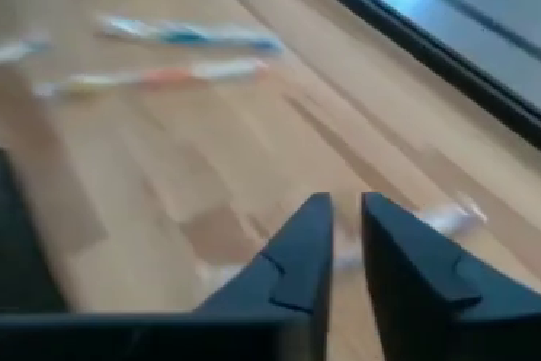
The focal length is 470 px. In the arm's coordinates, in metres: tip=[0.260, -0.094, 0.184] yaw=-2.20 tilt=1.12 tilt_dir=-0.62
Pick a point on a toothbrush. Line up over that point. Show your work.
Toothbrush: pixel (179, 34)
Where the gripper would land: below the image
Offset right in the image ≈ -0.146 m
Offset up in the image ≈ 0.339 m
Image right, in the arm's axes = (cos(yaw), sin(yaw)) = (cos(-2.20), sin(-2.20)) = (-0.589, -0.808)
Image up, in the arm's axes = (-sin(yaw), cos(yaw)) = (0.808, -0.589)
Move = offset right × image right + offset up × image up = -0.146 × (-0.589, -0.808) + 0.339 × (0.808, -0.589) = (0.360, -0.082) m
Goal = tip + move = (0.260, -0.094) + (0.360, -0.082) = (0.620, -0.176) m
Distance to move = √(0.360² + (-0.082)²) = 0.369 m
Lined up to begin with (within 0.02 m)? 0.369 ≥ 0.02, so no
